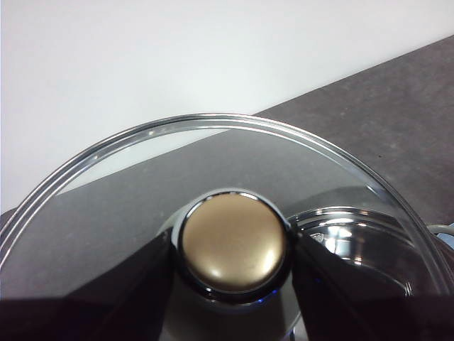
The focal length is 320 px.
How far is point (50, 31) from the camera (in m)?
0.572
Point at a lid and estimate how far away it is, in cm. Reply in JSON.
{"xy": [108, 202], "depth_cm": 67.4}
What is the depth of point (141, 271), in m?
0.093
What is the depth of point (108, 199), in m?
0.683
